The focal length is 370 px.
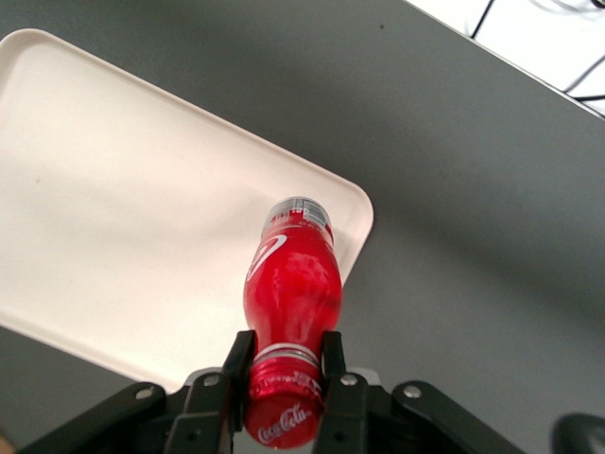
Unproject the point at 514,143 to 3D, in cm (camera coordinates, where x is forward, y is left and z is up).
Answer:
(38.9, -22.4, 9.1)

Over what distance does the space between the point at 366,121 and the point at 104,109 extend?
0.836 feet

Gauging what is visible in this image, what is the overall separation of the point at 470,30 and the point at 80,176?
427 mm

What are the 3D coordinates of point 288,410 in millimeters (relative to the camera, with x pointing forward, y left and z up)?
(110, 5, -56)

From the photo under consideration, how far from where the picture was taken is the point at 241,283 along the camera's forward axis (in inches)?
14.60

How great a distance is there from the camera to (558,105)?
1.281ft

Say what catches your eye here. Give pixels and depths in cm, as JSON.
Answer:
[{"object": "coke bottle", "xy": [290, 285], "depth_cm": 15.2}]

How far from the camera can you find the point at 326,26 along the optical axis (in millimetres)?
359

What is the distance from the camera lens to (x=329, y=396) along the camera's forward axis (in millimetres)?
101

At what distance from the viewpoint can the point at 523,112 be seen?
0.387 metres

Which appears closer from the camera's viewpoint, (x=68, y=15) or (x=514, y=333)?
(x=68, y=15)

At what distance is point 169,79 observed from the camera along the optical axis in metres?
0.349

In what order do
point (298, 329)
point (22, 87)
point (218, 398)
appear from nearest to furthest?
point (218, 398)
point (298, 329)
point (22, 87)

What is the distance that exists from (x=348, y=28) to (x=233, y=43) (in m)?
0.114

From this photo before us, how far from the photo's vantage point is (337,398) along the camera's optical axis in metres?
0.098

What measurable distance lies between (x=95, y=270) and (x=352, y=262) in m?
0.256

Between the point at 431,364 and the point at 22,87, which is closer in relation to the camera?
the point at 22,87

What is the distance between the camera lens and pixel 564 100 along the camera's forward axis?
0.391m
